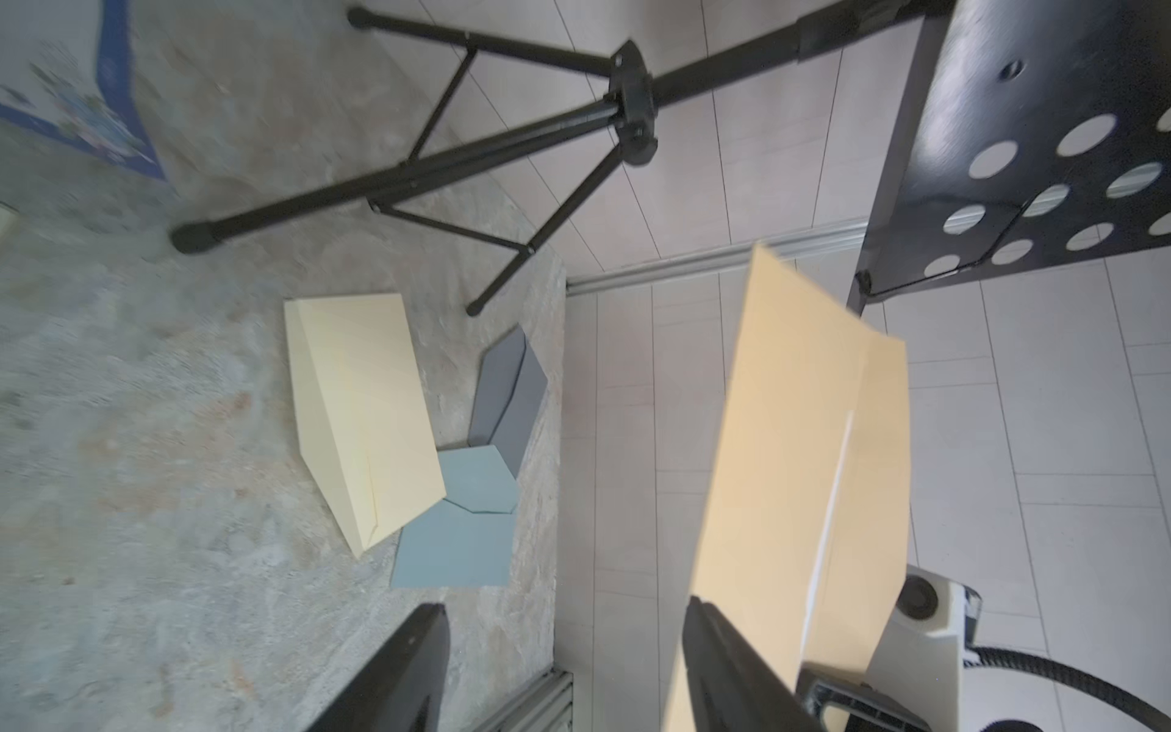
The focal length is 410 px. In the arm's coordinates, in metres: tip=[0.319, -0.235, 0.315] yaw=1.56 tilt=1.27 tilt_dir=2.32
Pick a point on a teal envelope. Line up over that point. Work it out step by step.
Teal envelope: pixel (457, 542)
Going straight down, the gripper lands at: (40, 554)
Error right in the picture ≈ 0.335 m
Error up in the picture ≈ -0.023 m (measured parallel to the ground, though from here the point appears above the landing spot)
Picture right, in the arm's axes = (cos(yaw), sin(yaw)) = (cos(1.56), sin(1.56)) = (0.011, 1.000)
Picture up, in the arm's axes = (-sin(yaw), cos(yaw)) = (-1.000, 0.011)
Move = error right × picture right + error up × picture up = 0.335 × (0.011, 1.000) + (-0.023) × (-1.000, 0.011) = (0.027, 0.335) m
New position = tip + move = (0.319, -0.235) + (0.027, 0.335) = (0.346, 0.100) m
Length of the move = √(0.027² + 0.335²) = 0.336 m
Lined up to begin with (within 0.02 m)? 0.336 ≥ 0.02, so no
